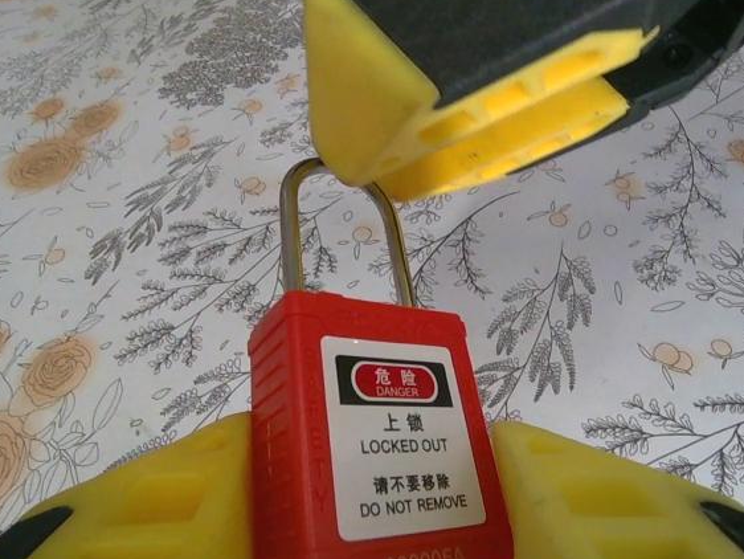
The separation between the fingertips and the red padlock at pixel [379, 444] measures 0.015 meters.
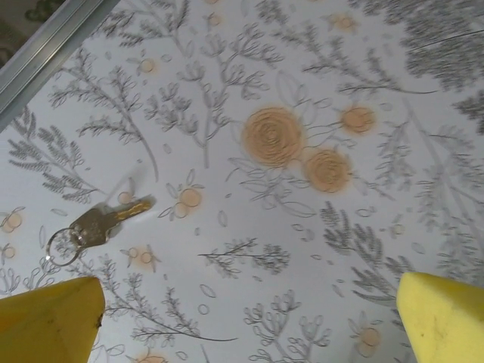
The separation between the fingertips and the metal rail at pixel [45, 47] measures 0.222 meters.
